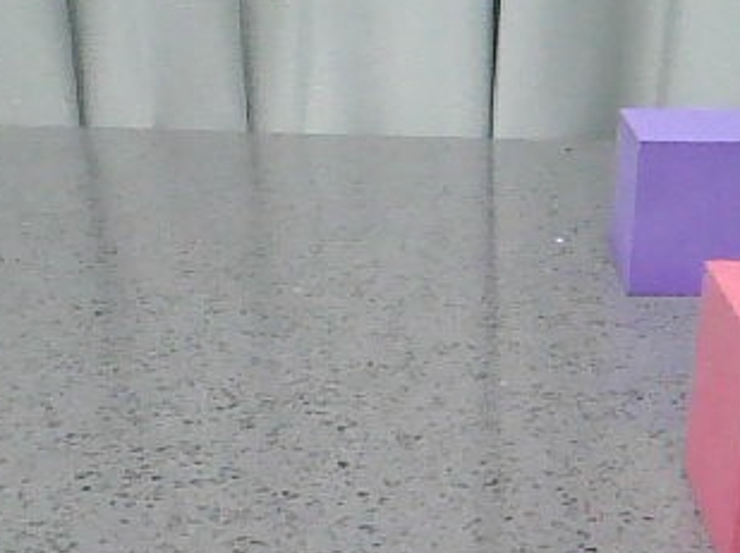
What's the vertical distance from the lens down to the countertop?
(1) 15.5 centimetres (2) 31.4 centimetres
1

